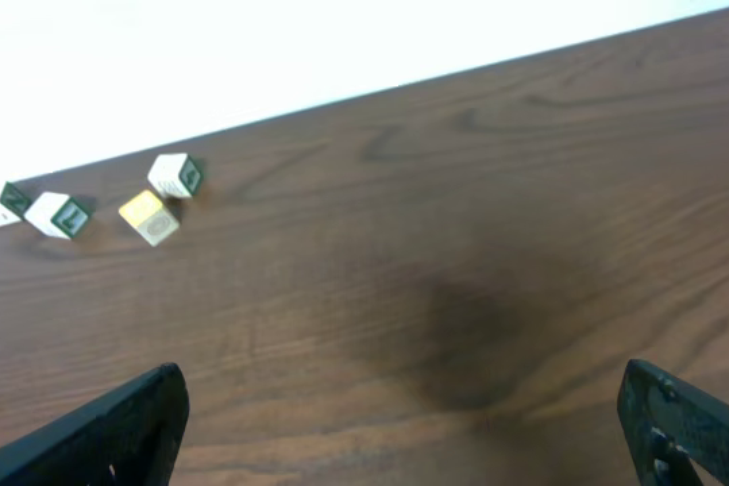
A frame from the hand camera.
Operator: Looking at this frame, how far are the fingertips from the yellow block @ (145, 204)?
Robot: 0.355 m from the fingertips.
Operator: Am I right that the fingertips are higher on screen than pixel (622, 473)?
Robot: Yes.
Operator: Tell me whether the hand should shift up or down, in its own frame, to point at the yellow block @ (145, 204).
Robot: It's down.
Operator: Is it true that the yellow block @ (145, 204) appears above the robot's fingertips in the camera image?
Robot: Yes.
